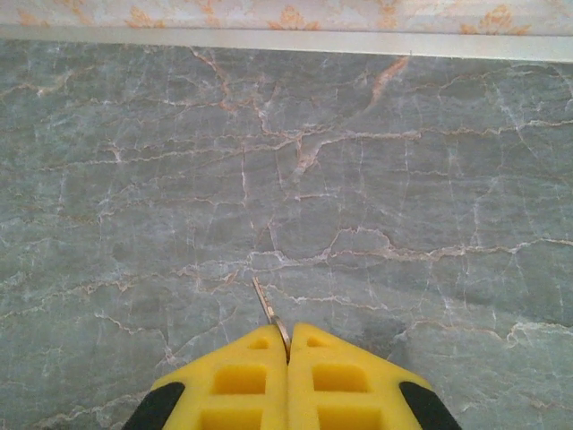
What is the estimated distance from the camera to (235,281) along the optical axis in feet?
0.65

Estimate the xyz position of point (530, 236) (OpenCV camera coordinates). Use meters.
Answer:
(0.118, 0.012, 0.171)

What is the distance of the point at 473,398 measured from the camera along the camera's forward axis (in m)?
0.15

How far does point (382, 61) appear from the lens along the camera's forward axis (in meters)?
0.23

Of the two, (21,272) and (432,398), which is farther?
(21,272)

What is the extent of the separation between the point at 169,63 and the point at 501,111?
0.768ft

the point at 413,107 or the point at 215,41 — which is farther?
the point at 215,41

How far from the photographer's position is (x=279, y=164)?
0.712ft

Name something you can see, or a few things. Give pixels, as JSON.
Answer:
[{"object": "key", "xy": [267, 306]}]

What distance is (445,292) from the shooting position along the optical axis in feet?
0.56

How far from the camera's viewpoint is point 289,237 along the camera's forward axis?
0.20 m

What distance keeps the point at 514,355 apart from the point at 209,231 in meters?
0.17

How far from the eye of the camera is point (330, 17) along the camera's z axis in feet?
0.84

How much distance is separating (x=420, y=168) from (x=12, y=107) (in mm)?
332

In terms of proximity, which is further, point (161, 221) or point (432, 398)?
point (161, 221)

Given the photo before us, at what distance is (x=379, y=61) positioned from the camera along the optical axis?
0.745ft

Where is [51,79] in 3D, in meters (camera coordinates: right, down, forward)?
(-0.205, -0.114, 0.297)

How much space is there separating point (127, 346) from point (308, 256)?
116mm
